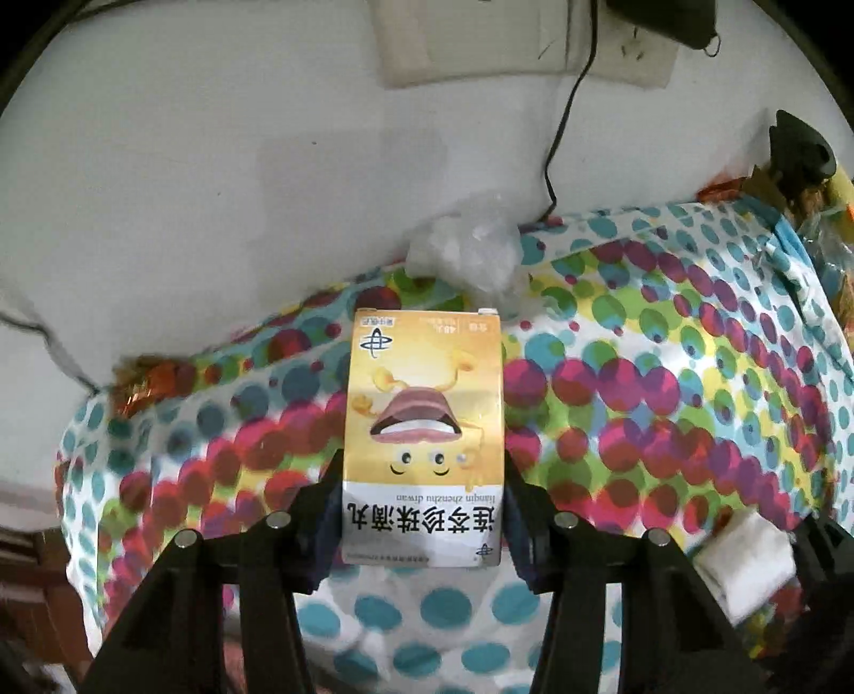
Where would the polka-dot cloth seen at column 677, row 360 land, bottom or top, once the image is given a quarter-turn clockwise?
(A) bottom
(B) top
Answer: (A)
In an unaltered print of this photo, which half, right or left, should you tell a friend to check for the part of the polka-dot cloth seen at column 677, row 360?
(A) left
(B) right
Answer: (B)
